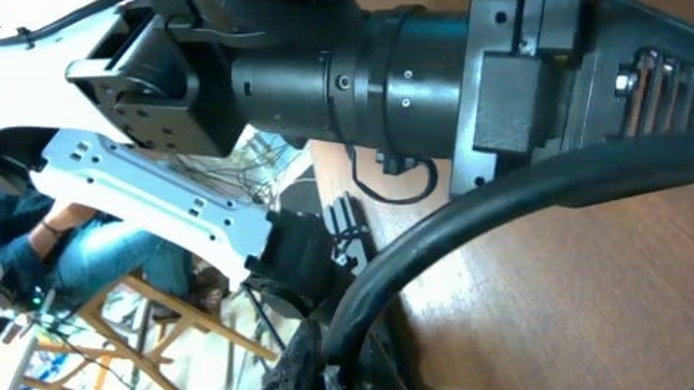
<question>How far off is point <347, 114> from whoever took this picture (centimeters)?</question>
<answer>18 cm.</answer>
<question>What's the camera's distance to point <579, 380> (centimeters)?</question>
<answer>36 cm.</answer>
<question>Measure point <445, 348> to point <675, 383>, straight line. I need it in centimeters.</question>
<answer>18 cm.</answer>
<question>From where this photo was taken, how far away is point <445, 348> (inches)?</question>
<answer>18 in.</answer>
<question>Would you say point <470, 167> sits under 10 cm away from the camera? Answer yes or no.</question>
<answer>No.</answer>
